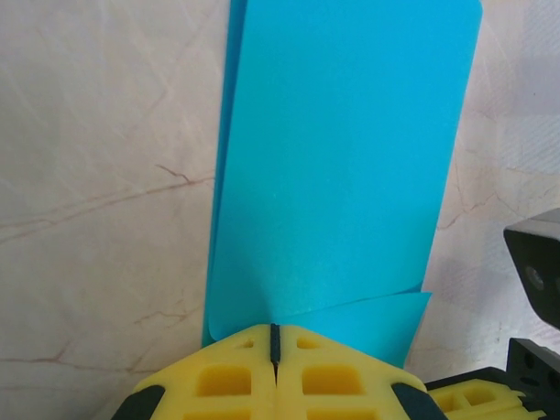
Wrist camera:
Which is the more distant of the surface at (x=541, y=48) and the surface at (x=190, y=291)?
the surface at (x=541, y=48)
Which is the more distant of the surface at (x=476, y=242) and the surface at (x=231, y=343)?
the surface at (x=476, y=242)
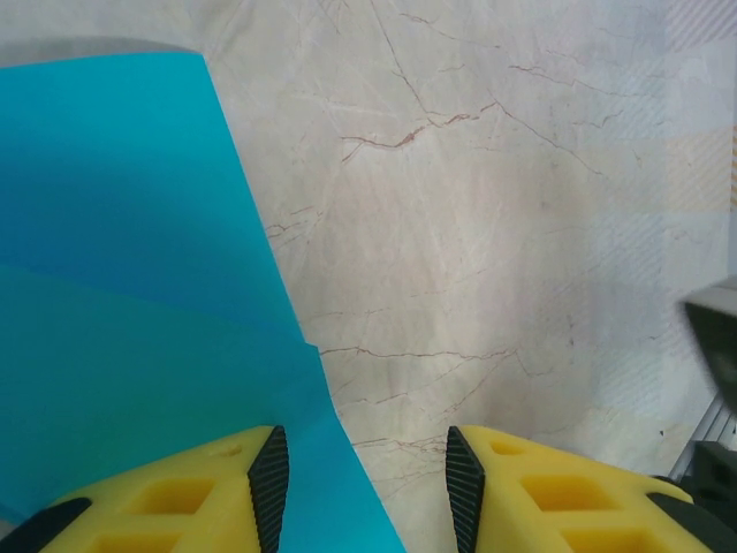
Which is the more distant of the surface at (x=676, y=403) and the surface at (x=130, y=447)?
the surface at (x=676, y=403)
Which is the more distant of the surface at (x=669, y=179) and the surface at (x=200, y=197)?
the surface at (x=669, y=179)
